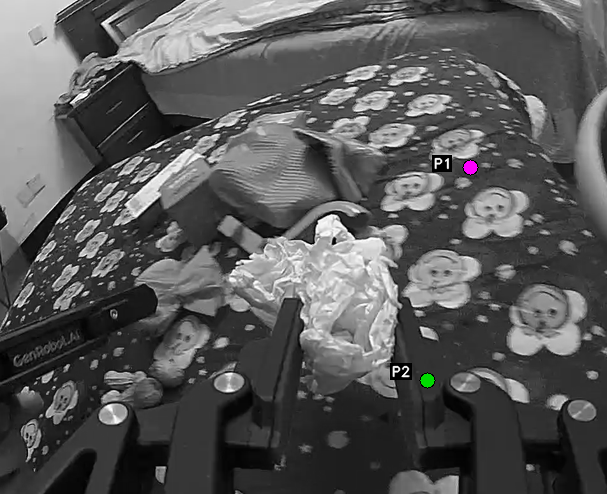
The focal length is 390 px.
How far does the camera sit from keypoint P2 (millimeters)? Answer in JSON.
{"result_mm": 79}
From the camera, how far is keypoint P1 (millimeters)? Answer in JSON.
{"result_mm": 233}
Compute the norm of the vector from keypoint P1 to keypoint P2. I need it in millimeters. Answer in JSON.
{"result_mm": 192}
